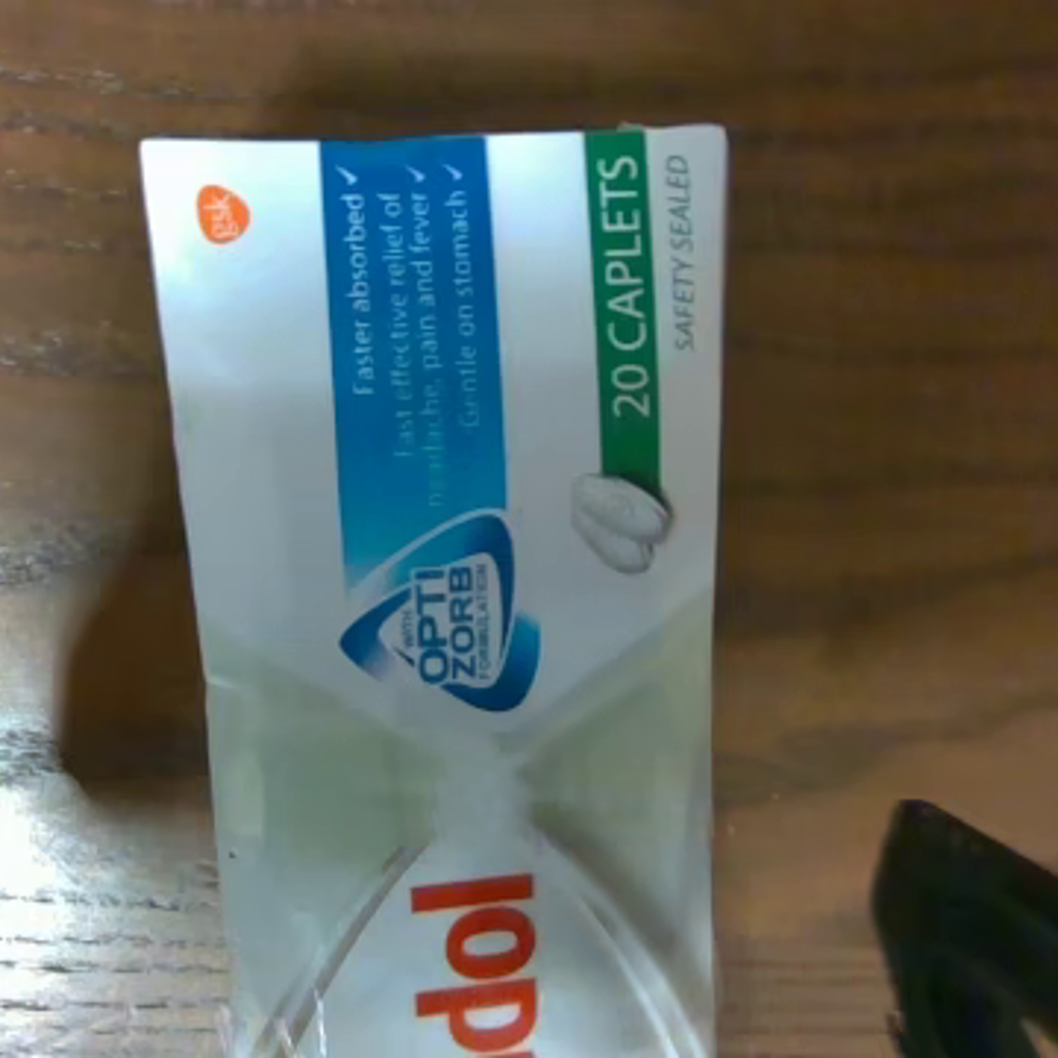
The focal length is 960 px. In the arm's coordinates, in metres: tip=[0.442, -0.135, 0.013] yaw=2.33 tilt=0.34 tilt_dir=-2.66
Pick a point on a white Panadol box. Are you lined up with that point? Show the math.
White Panadol box: at (477, 233)
Going straight down, the gripper lands at: (418, 875)
Error right in the picture ~ 0.004 m
Error up in the picture ~ 0.060 m
Picture right, in the arm's axes = (cos(yaw), sin(yaw)) = (cos(2.33), sin(2.33)) = (-0.688, 0.725)
Picture up, in the arm's axes = (-sin(yaw), cos(yaw)) = (-0.725, -0.688)
Move = error right * picture right + error up * picture up = 0.004 * (-0.688, 0.725) + 0.060 * (-0.725, -0.688) = (-0.046, -0.038) m
New position = tip + move = (0.442, -0.135) + (-0.046, -0.038) = (0.396, -0.173) m
Length of the move = sqrt((-0.046)**2 + (-0.038)**2) = 0.060 m
Lined up (within 0.02 m)? 0.060 >= 0.02, so no
